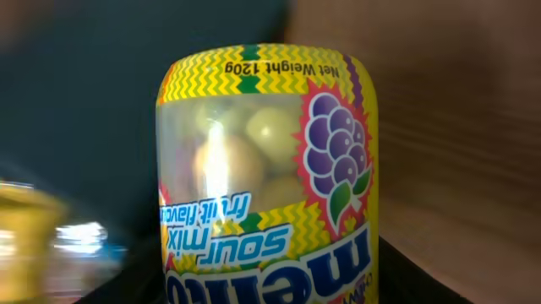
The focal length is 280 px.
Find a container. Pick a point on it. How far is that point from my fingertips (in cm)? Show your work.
Where the fingertips would meet: pixel (267, 251), depth: about 9.5 cm
Container: pixel (267, 109), depth: about 5.8 cm
Ahead = object depth - fingertip depth = 5.8 - 9.5 = -3.7 cm
Right of the fingertips: about 0.0 cm
Down from the fingertips: about -4.4 cm
Total distance = sqrt(ahead^2 + right^2 + down^2) = sqrt((-3.7)^2 + 0.0^2 + (-4.4)^2) = 5.7 cm
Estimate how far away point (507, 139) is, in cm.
14.3
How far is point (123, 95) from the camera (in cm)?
16.3
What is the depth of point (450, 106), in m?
0.152
